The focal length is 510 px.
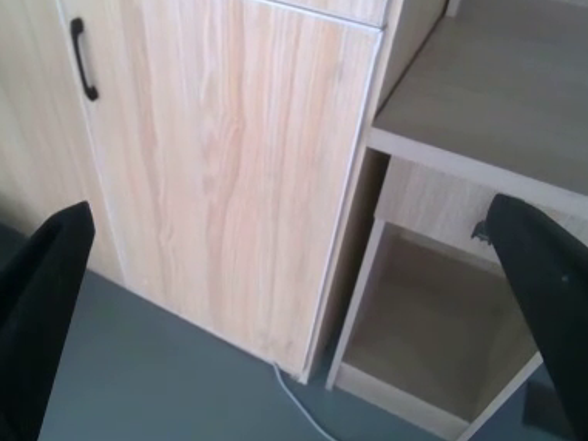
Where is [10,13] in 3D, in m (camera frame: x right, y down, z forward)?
(-0.399, -0.293, 0.687)

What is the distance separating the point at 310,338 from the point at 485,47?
519 mm

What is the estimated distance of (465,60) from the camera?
67.9 cm

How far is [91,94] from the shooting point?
701mm

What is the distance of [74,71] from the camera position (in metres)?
0.706

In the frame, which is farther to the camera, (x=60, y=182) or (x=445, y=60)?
(x=60, y=182)

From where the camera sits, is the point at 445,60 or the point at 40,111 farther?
the point at 40,111

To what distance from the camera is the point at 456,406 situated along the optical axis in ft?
3.067

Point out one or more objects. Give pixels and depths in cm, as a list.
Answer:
- cabinet [227,134]: 66.2 cm

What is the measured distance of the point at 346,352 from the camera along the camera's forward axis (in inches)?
38.39

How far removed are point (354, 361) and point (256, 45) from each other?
2.095 ft

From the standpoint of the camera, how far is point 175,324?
1094 mm

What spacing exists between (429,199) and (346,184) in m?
0.098

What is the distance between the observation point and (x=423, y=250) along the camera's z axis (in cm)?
115.5

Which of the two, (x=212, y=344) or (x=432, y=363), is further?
(x=212, y=344)

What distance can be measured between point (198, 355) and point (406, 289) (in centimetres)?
46.0

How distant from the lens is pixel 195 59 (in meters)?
0.606

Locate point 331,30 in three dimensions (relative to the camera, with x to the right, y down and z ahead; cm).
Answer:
(3.6, -18.8, 51.8)
